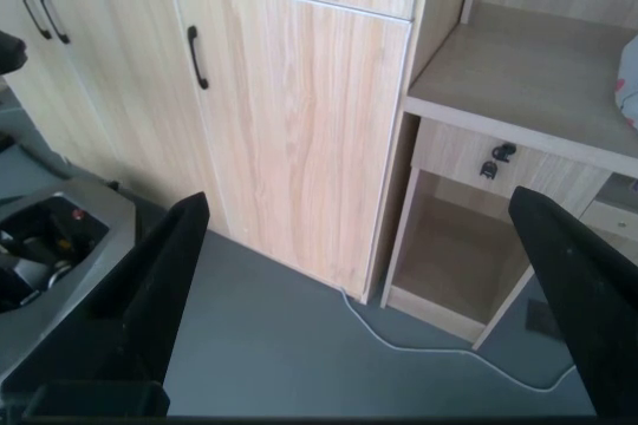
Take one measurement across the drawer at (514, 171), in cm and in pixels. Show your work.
Real size ≈ 28.4 cm
Edge pixels: (416, 143), (594, 195)
Size in pixels = √((594 − 416)² + (195 − 143)²) = 185 px
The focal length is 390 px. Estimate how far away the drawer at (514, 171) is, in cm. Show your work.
Depth = focal length × real size / size in pixels = 390 × 28.4 / 185 = 59.9 cm
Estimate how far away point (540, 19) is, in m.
0.788
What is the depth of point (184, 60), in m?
0.764
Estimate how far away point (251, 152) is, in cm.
85.8
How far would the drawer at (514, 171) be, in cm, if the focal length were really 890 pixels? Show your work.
Depth = focal length × real size / size in pixels = 890 × 28.4 / 185 = 136.6 cm
